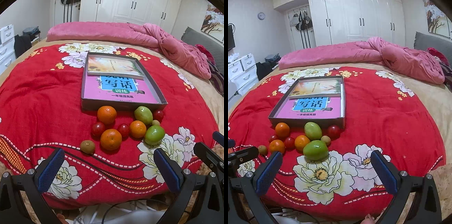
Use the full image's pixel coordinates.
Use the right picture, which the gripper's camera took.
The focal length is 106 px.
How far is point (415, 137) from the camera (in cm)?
20.2
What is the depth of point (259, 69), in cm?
129.7
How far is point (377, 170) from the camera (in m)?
0.088
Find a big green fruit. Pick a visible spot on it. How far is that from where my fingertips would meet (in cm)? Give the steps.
Where the fingertips would meet: pixel (328, 149), depth ≈ 12.9 cm
Big green fruit: pixel (315, 150), depth ≈ 20.7 cm
Forward = object depth - fingertip depth = 20.7 - 12.9 = 7.8 cm
Right of the fingertips ≈ -2.4 cm
Down from the fingertips ≈ 2.3 cm
Distance = √(forward² + right² + down²) = √(7.8² + (-2.4)² + 2.3²) = 8.5 cm
